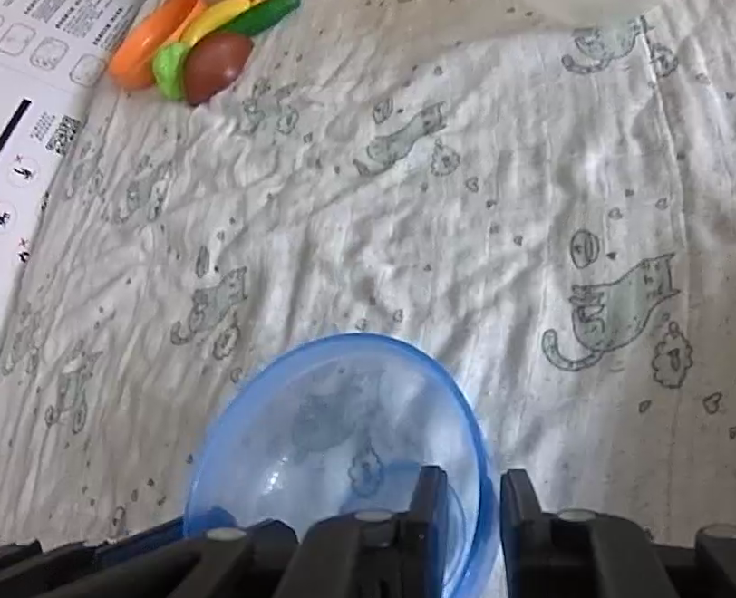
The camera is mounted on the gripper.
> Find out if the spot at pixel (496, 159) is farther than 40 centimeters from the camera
no
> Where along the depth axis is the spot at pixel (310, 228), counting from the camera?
30.0 centimeters
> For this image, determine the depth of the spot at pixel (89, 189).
46.3 centimeters
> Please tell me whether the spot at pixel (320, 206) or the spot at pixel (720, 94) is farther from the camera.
the spot at pixel (320, 206)
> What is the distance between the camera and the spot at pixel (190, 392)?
29.7 centimeters
